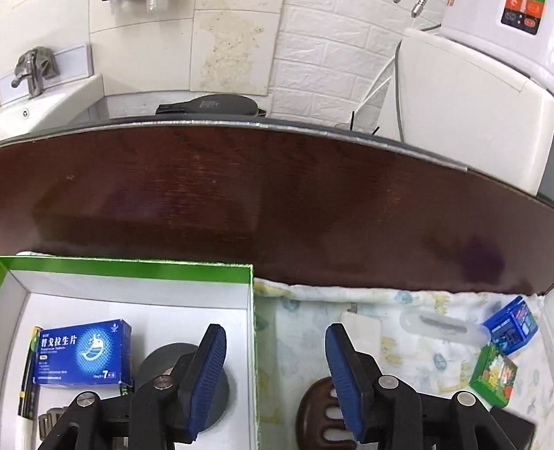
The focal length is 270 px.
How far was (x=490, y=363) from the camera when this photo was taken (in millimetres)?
200

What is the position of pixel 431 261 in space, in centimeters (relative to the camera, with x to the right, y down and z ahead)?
(14.5, 3.0, 22.3)

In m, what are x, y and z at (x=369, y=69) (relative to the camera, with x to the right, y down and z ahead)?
(0.223, -0.393, 0.570)

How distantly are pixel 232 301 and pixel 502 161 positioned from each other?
1.135ft

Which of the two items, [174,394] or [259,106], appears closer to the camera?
[174,394]

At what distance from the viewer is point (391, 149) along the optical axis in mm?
153

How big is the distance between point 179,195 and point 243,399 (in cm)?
16.3

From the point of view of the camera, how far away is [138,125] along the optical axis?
0.140 meters

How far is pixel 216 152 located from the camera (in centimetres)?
15.5

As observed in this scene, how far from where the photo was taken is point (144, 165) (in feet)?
0.520

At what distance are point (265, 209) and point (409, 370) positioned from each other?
205 millimetres

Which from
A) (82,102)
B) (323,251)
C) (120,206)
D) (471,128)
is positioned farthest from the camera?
(82,102)

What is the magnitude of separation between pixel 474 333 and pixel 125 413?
1.139ft

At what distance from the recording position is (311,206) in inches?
7.27

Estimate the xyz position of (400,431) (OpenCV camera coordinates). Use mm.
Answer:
(32, 51, 49)

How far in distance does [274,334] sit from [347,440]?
0.380ft

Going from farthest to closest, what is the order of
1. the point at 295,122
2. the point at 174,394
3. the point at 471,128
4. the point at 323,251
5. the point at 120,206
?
the point at 471,128 > the point at 323,251 > the point at 120,206 > the point at 295,122 > the point at 174,394

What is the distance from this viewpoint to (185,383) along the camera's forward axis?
0.072 meters

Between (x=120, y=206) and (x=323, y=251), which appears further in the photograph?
(x=323, y=251)

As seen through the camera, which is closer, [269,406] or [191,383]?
[191,383]

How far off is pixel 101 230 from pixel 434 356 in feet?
1.123

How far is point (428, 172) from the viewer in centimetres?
16.1

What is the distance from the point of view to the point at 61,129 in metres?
0.137
